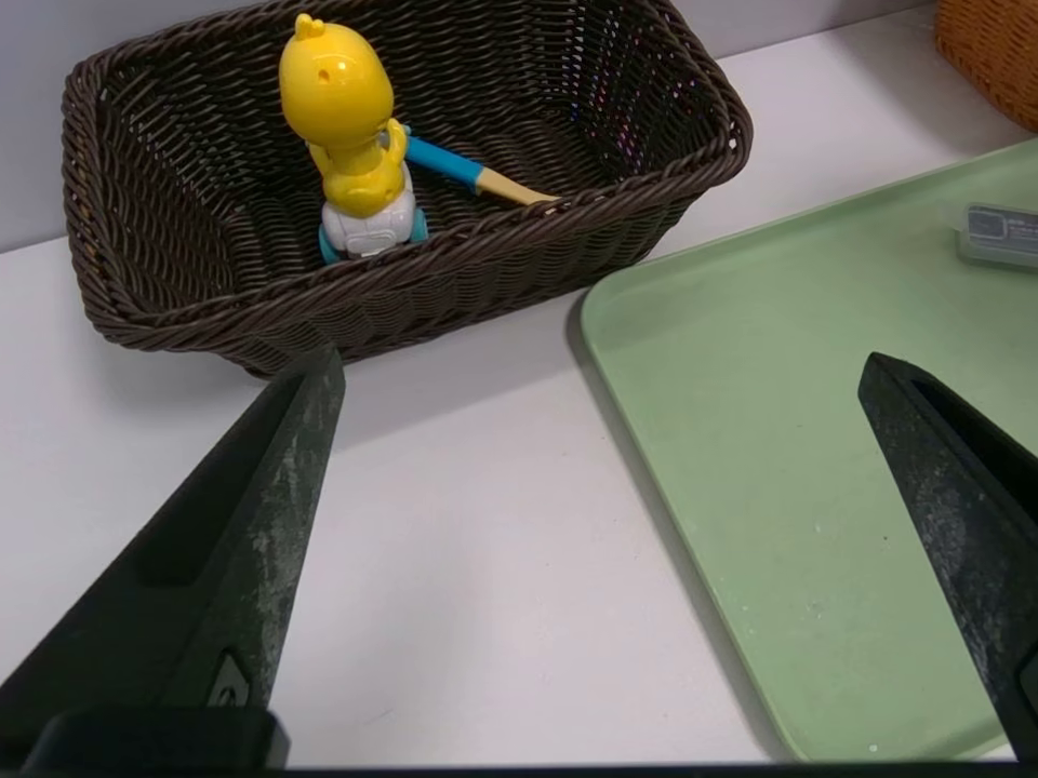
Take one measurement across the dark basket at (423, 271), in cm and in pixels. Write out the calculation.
Real size ≈ 30.4 cm
Edges: (65, 229), (739, 98)
Size in the image = √((739 - 65)² + (229 - 98)²) = 687 px
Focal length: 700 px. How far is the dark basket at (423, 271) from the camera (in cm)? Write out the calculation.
Depth = focal length · real size / size in the image = 700 · 30.4 / 687 = 31.0 cm
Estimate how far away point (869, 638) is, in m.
0.29
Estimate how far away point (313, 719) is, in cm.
28.7
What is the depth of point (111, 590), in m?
0.07
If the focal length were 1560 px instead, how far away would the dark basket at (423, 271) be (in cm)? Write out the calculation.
Depth = focal length · real size / size in the image = 1560 · 30.4 / 687 = 69.0 cm
